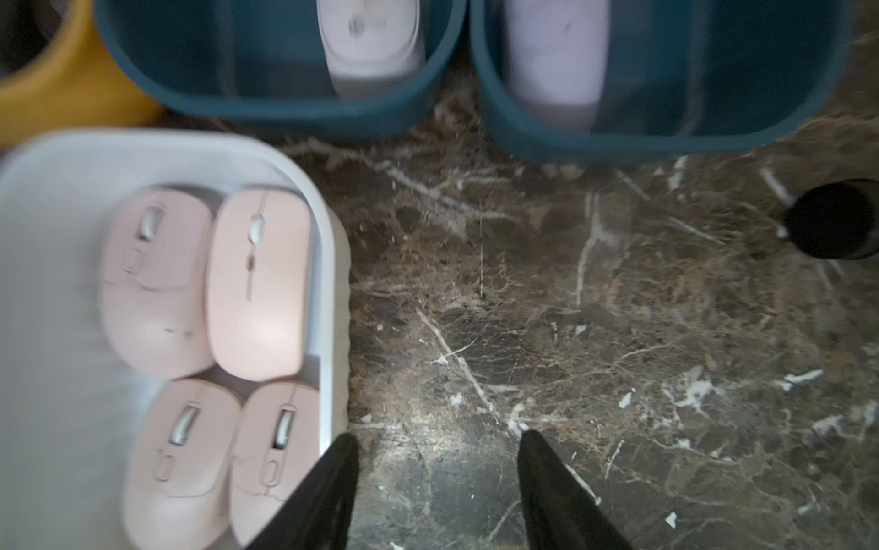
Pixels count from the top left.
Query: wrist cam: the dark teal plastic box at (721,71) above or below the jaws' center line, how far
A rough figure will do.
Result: up by 0.11 m
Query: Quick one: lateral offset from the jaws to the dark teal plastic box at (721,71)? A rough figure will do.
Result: right by 0.17 m
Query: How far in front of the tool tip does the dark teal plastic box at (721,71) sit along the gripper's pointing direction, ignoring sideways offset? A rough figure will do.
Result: 0.15 m
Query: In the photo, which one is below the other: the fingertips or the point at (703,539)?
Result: the point at (703,539)
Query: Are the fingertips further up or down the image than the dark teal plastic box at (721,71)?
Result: down
